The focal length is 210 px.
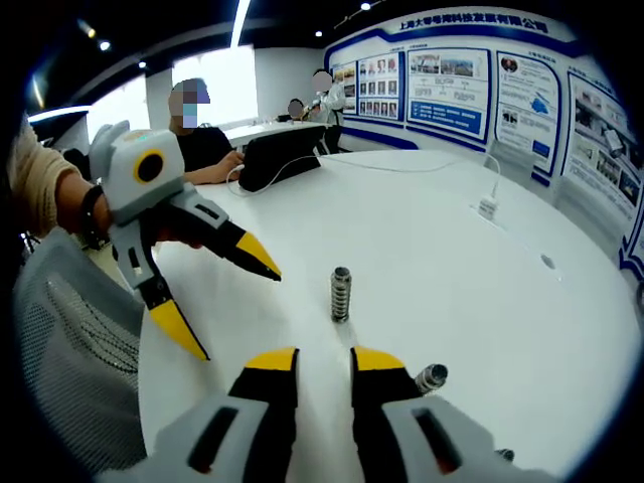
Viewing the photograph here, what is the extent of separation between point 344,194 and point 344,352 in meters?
0.31

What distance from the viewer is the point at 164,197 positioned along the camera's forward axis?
0.14 m

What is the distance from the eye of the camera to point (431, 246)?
0.27 metres

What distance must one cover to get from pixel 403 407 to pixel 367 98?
3681 millimetres

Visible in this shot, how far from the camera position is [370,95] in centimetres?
263.0

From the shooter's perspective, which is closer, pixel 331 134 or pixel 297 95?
pixel 331 134

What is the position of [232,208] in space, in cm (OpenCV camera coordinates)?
(-17.9, -7.7, 37.7)

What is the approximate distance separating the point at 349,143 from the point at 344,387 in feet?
13.35

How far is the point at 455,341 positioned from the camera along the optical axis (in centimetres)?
15.4

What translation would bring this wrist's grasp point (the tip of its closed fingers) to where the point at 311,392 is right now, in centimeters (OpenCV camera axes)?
(-1.5, 4.5, 0.6)

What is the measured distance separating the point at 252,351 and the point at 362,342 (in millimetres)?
94

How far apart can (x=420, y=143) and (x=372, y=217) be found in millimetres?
2544

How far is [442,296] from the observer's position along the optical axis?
198mm

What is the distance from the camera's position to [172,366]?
134 mm

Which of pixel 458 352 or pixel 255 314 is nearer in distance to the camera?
pixel 458 352

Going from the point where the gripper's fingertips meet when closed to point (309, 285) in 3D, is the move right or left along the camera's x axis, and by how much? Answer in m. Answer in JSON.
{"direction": "left", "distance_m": 0.021}

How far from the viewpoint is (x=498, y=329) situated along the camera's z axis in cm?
15.4

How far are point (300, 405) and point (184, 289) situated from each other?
187 millimetres

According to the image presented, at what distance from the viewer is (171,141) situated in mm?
120

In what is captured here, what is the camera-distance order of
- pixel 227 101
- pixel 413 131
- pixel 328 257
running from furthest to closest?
1. pixel 227 101
2. pixel 413 131
3. pixel 328 257

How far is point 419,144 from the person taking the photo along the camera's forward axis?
225.6 cm

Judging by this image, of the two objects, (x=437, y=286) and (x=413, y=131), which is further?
(x=413, y=131)

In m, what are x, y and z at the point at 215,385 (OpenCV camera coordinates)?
(-0.089, 0.111, 0.128)

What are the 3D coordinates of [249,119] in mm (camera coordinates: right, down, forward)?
(-1479, -2501, 3349)

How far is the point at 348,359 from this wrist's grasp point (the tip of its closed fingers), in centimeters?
4.2

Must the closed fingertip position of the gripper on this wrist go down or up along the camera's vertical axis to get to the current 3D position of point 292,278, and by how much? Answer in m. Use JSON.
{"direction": "up", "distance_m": 0.030}

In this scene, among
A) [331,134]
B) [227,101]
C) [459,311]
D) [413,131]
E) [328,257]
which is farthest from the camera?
[227,101]
